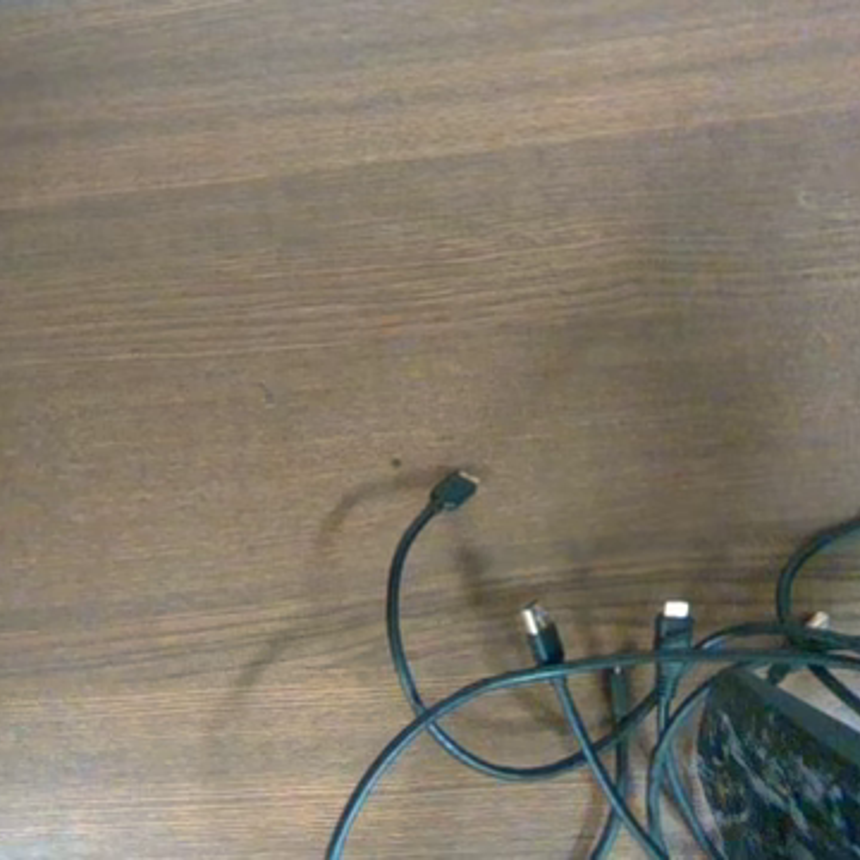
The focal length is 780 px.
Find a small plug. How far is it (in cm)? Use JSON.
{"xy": [538, 622], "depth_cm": 38.5}
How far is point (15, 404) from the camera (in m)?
0.438
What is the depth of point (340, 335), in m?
0.429
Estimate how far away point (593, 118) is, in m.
0.441
